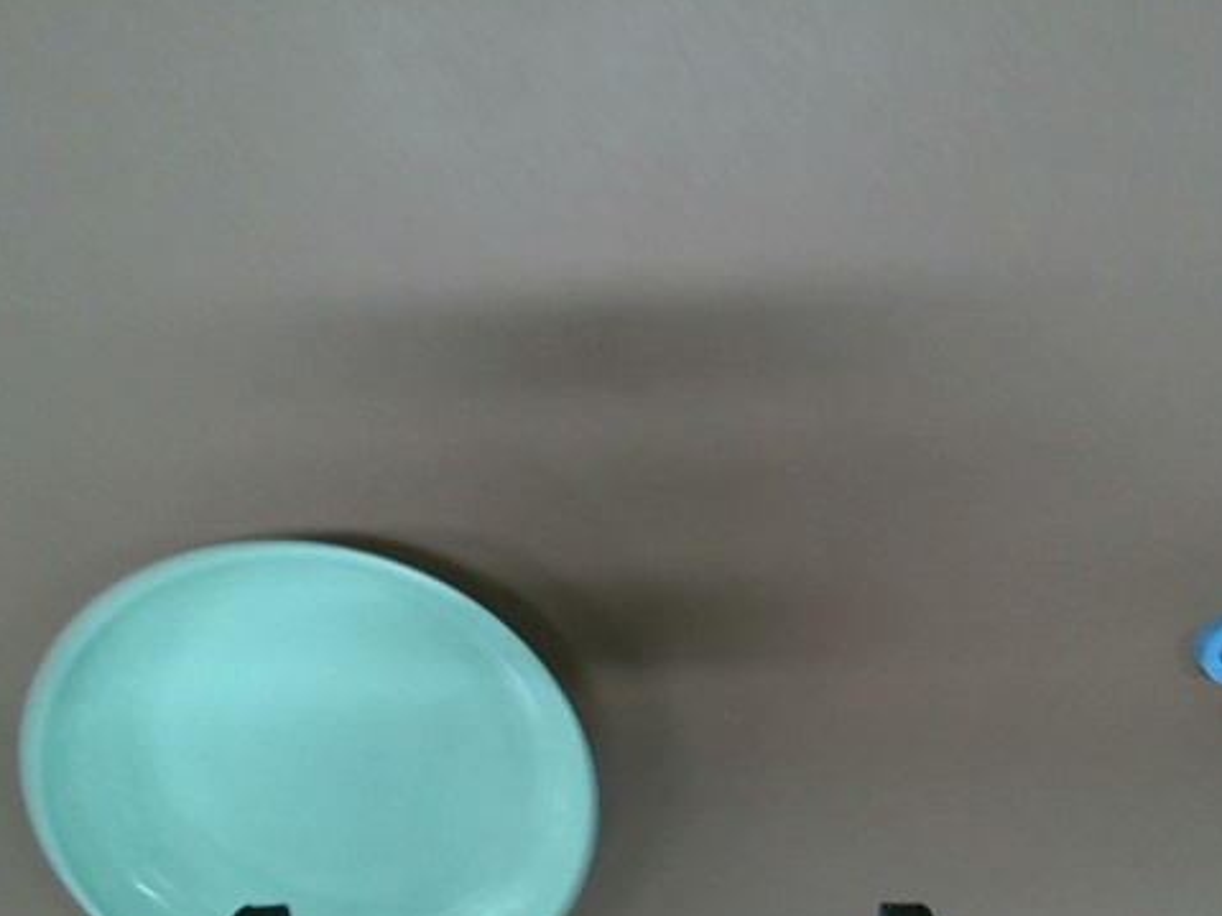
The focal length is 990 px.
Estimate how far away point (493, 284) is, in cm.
31.4
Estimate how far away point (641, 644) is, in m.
0.359
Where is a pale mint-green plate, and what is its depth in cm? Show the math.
Pixel: (299, 725)
Endpoints: (31, 687), (588, 865)
Size in the image = √((588 − 31)² + (865 − 687)²) = 585 px
True size ≈ 20.0 cm
Depth = focal length × true size ÷ size in the image = 990 × 20.0 ÷ 585 = 33.8 cm
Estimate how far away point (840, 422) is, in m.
0.333
